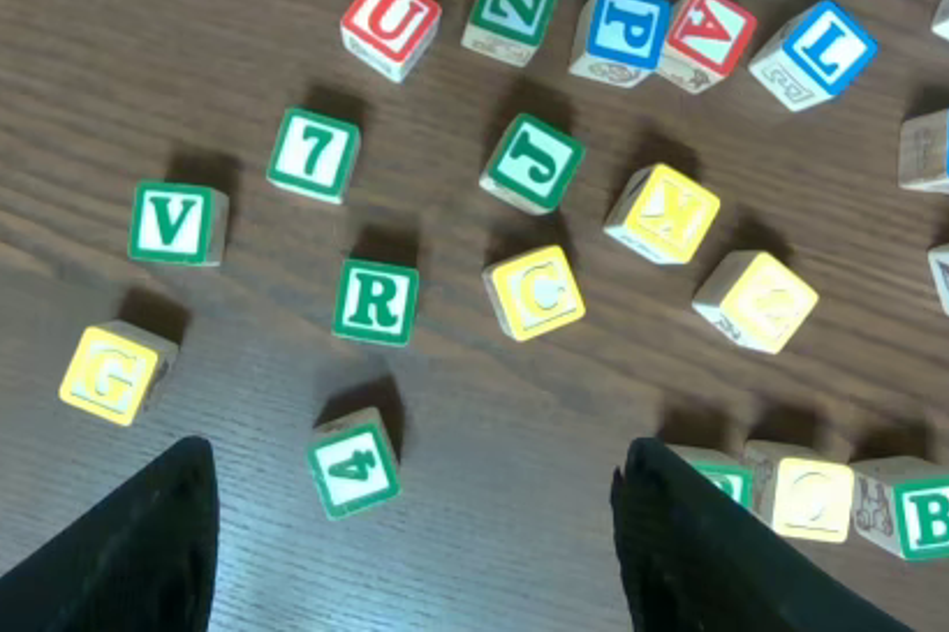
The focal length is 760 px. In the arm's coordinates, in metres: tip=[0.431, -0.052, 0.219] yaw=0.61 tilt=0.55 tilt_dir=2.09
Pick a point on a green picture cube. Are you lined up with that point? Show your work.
Green picture cube: at (371, 311)
Going straight down, the gripper lands at: (378, 346)
Gap right in the image ≈ -0.004 m
Gap up in the image ≈ 0.015 m
Image right, in the arm's axes = (cos(yaw), sin(yaw)) = (cos(0.61), sin(0.61)) = (0.820, 0.573)
Image up, in the arm's axes = (-sin(yaw), cos(yaw)) = (-0.573, 0.820)
Move = gap right · image right + gap up · image up = -0.004 · (0.820, 0.573) + 0.015 · (-0.573, 0.820) = (-0.012, 0.010) m
New position = tip + move = (0.431, -0.052) + (-0.012, 0.010) = (0.419, -0.042) m
Distance to move = √((-0.012)² + 0.010²) = 0.016 m
Lined up (within 0.02 m)? 0.016 < 0.02, so yes
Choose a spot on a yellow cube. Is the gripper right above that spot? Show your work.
Yellow cube: at (531, 281)
Going straight down, the gripper lands at: (378, 346)
Gap right in the image ≈ 0.058 m
Gap up in the image ≈ 0.028 m
Image right, in the arm's axes = (cos(yaw), sin(yaw)) = (cos(0.61), sin(0.61)) = (0.820, 0.573)
Image up, in the arm's axes = (-sin(yaw), cos(yaw)) = (-0.573, 0.820)
Move = gap right · image right + gap up · image up = 0.058 · (0.820, 0.573) + 0.028 · (-0.573, 0.820) = (0.032, 0.056) m
New position = tip + move = (0.431, -0.052) + (0.032, 0.056) = (0.463, 0.004) m
Distance to move = √(0.032² + 0.056²) = 0.064 m
Lined up (within 0.02 m)? 0.064 ≥ 0.02, so no
